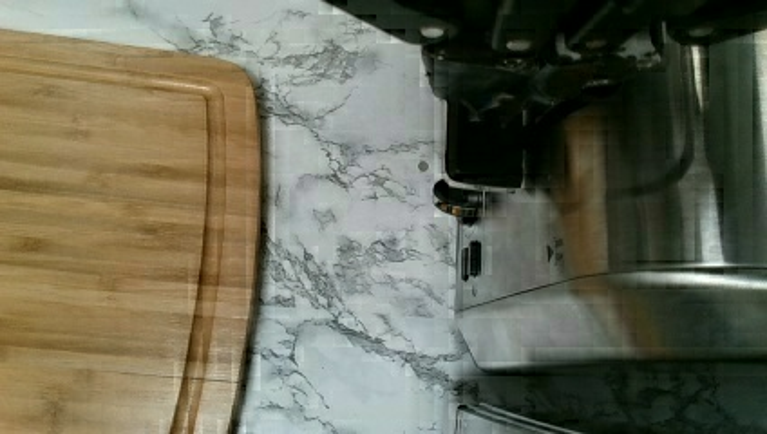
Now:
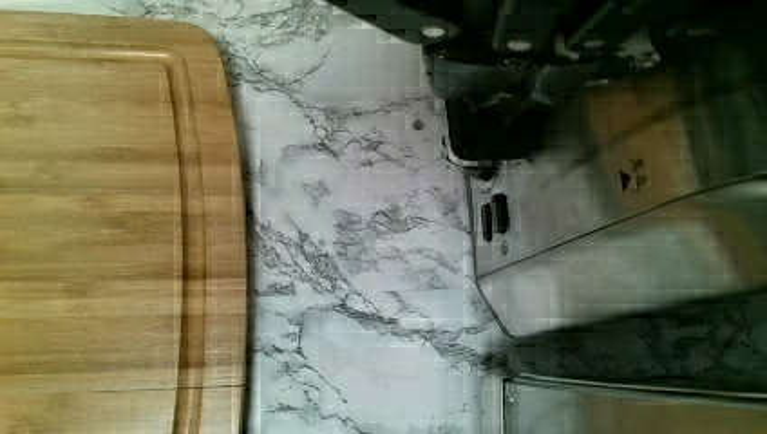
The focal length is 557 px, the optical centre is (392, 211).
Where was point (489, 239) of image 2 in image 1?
[465, 279]
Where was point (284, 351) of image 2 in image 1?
[279, 356]
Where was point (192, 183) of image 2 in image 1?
[217, 202]
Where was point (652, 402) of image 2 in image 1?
out of view
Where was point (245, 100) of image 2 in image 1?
[272, 131]
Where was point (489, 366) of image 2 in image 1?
[460, 392]
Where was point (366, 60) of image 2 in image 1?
[382, 104]
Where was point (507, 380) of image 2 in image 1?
[462, 407]
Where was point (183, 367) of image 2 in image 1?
[190, 360]
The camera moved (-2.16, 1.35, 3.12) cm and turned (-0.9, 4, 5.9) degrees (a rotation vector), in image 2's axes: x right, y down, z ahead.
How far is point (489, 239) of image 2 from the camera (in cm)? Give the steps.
Match in image 1: (465, 279)
Lens distortion: small
Corrected for the turn = (465, 279) rotated by (0.9, -4, -5.9) degrees = (432, 264)
Shift in x = 432 - 489 = -57 px
Pixels from centre = 432 - 392 = 40 px
Depth = (focal length · move right - pixels from centre · move ahead) / shift = (557 · (-2.16) - 40 · 3.12) / (-57) = (-1203.12 - 124.8) / (-57) = -1327.92 / (-57) = 23.3 cm
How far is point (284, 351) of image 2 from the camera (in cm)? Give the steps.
Match in image 1: (279, 356)
Lens distortion: small
Corrected for the turn = (279, 356) rotated by (0.9, -4, -5.9) degrees = (254, 362)
Shift in x = 254 - 284 = -30 px
Pixels from centre = 254 - 392 = -138 px
Depth = (focal length · move right - pixels from centre · move ahead) / shift = (557 · (-2.16) - (-138) · 3.12) / (-30) = (-1203.12 - (-430.56)) / (-30) = -772.56 / (-30) = 25.8 cm
